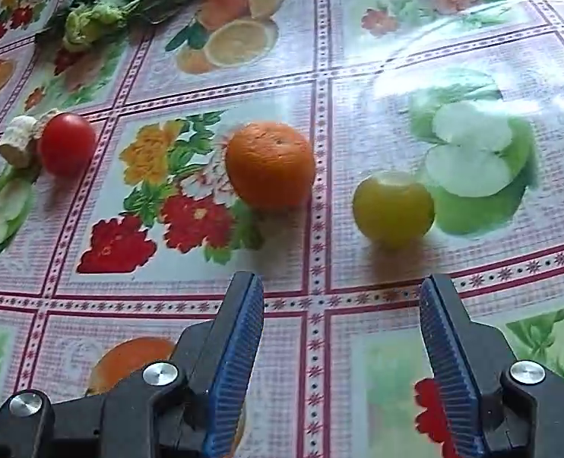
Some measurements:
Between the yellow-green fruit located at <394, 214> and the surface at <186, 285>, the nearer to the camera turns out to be the yellow-green fruit located at <394, 214>.
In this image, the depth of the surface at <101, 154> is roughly 0.238 meters.
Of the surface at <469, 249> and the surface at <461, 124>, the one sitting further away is the surface at <461, 124>.
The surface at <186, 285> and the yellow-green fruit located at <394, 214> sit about 0.083 meters from each other.
